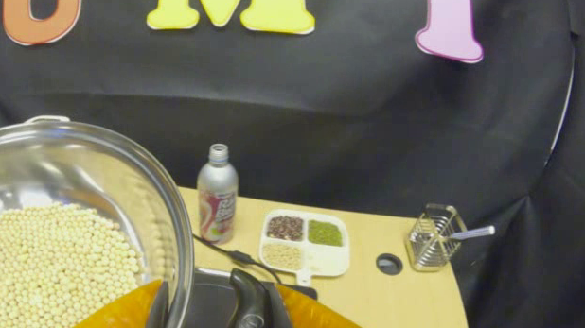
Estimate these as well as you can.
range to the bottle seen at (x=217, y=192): 44.1 centimeters
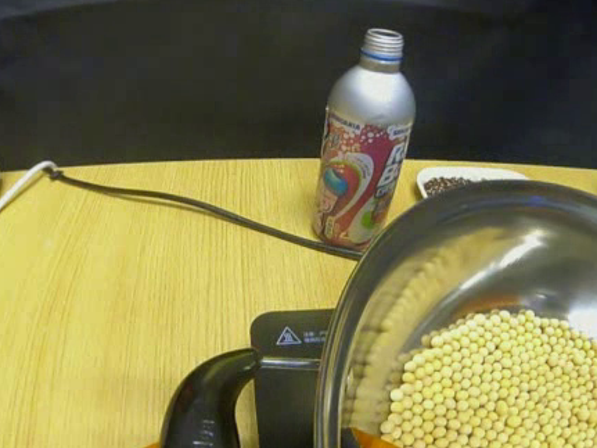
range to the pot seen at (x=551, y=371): 20.4 centimeters
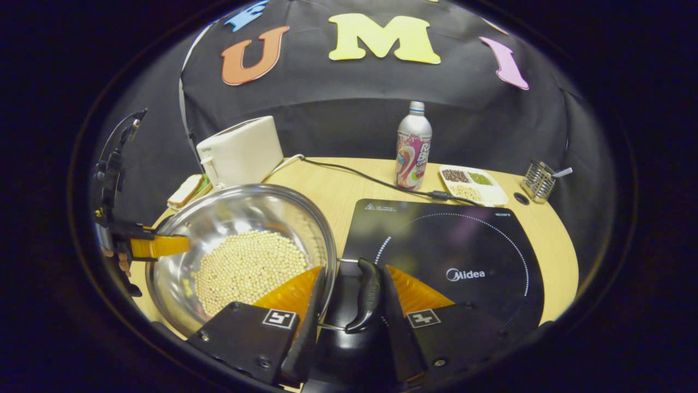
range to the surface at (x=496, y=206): 27.2 centimeters
